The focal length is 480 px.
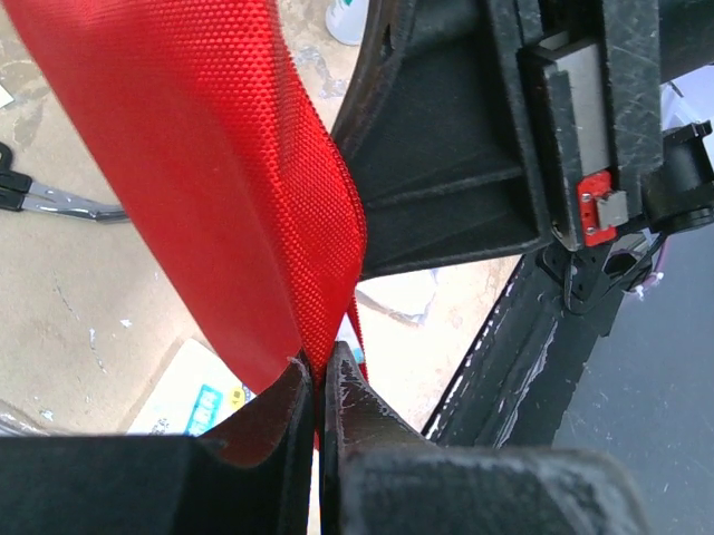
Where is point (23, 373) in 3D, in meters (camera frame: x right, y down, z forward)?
(-0.207, 0.066, 0.293)

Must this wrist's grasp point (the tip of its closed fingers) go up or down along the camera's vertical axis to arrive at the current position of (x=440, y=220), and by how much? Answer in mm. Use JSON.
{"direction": "up", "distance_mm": 40}

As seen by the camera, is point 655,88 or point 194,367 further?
point 194,367

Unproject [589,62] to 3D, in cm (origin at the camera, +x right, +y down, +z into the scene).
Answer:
(4.6, -4.1, 9.6)

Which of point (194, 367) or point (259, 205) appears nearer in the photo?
point (259, 205)

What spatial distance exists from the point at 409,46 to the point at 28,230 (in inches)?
12.22

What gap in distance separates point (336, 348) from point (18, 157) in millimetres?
307

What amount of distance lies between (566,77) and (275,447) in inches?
3.49

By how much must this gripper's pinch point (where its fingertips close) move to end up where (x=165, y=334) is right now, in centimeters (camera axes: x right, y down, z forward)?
(-12.5, 2.1, 18.4)

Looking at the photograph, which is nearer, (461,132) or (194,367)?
(461,132)

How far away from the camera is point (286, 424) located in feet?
0.281

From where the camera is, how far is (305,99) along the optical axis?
0.101m

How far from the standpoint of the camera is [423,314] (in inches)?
16.48

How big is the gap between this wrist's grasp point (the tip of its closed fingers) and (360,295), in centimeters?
25.2

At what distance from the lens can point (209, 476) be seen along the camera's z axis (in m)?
0.040

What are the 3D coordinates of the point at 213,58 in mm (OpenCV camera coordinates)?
(-26, -38, 86)

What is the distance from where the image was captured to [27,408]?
28.9 centimetres

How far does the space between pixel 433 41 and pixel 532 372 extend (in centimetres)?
40.0

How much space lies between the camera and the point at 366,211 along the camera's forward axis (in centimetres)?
13.5

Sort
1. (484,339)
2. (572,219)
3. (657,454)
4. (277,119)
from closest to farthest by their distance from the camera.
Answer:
1. (277,119)
2. (572,219)
3. (484,339)
4. (657,454)

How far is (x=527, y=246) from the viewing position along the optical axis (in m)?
0.129

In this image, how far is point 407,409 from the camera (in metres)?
0.393

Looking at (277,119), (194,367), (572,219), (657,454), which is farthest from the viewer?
(657,454)

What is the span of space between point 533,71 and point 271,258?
6.8 centimetres

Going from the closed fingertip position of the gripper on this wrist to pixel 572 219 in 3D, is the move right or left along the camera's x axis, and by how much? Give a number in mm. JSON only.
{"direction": "right", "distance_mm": 61}

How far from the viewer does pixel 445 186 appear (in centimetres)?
12.5

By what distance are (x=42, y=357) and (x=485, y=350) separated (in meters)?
0.345
